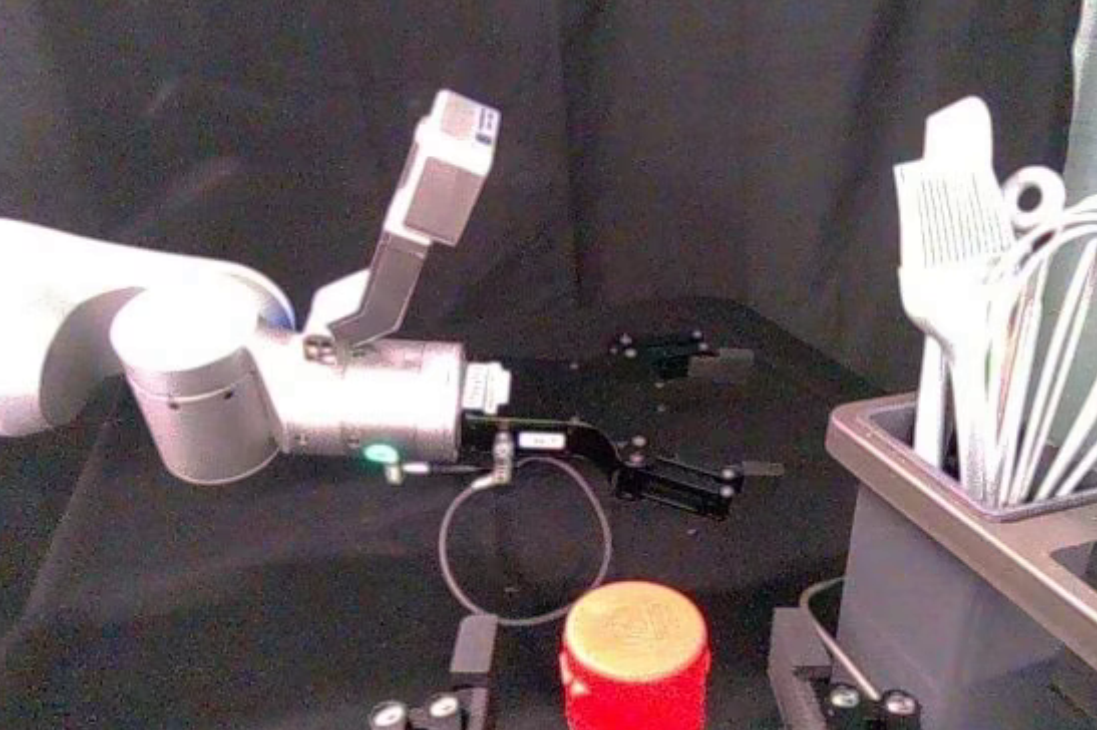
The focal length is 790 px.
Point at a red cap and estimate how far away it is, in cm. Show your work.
Position in the image: (634, 648)
Edge pixels: (562, 672), (706, 672)
Apparent span = 706 - 562 = 144 px
Actual span ~ 2.9 cm
Distance from the camera = focal length * actual span / apparent span = 790 * 2.9 / 144 = 15.9 cm
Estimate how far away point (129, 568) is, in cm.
44.5
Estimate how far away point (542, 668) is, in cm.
37.3
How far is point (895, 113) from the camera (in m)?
0.794
